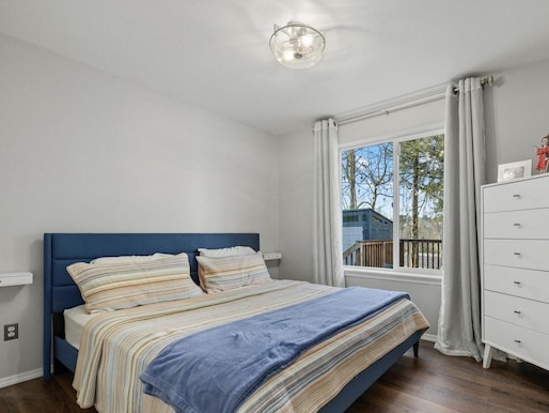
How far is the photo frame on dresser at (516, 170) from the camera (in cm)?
241.2
